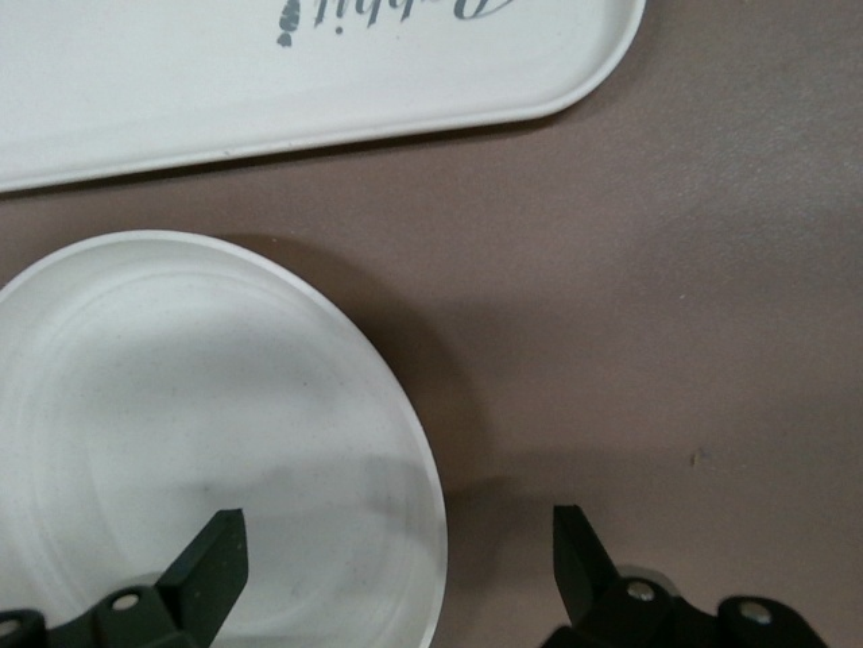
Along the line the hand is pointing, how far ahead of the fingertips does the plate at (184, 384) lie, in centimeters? 3.6 cm
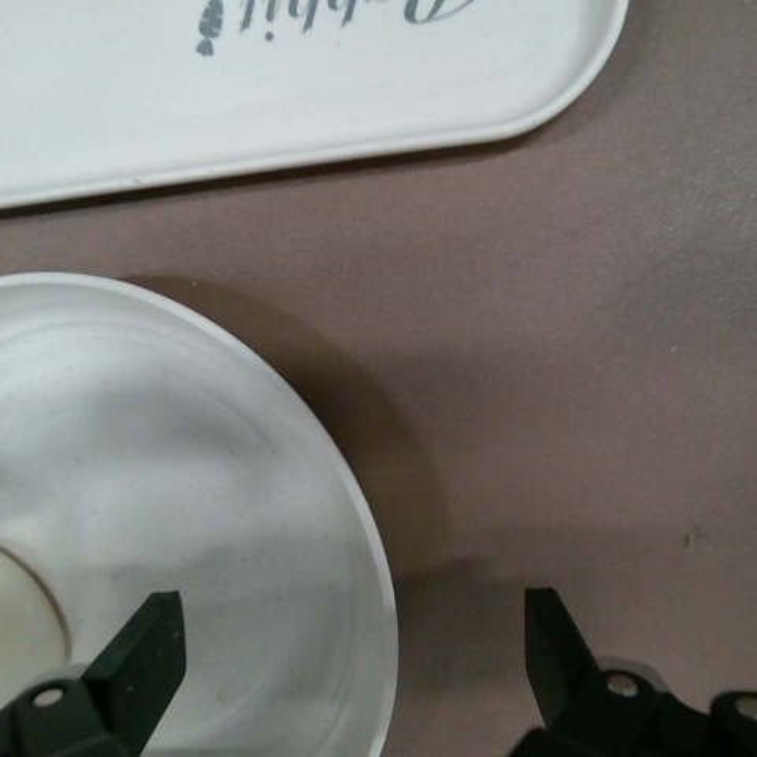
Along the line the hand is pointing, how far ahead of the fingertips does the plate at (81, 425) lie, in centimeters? 3.5 cm
